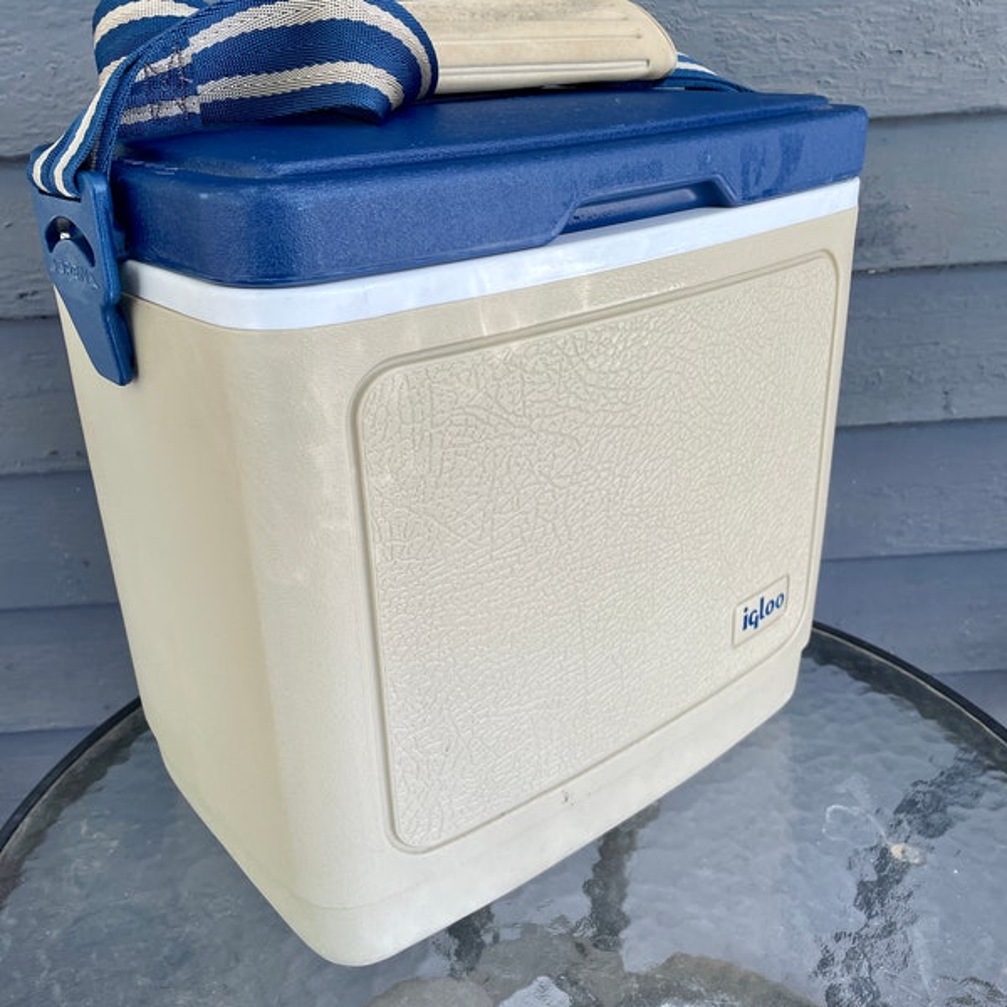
> Find the real distance, not the image one, between the blue cooler lid at (465, 178) and the plastic clip at (88, 271).
6.0 in
> Find the real distance, not the image one, between the white trim band at (480, 271) and the textured side panel at (586, 534).
5.3 in
> Find the real distance, not the image one, between the igloo cooler at (467, 470) and the cooler base at (522, 851).
8.0 in
> Find the real distance, not the image one, between the surface at (156, 333) and the surface at (933, 104).
21.6 in
> Find the real distance, not the image one, between the surface at (516, 161) and the surface at (442, 467).
4.7 in
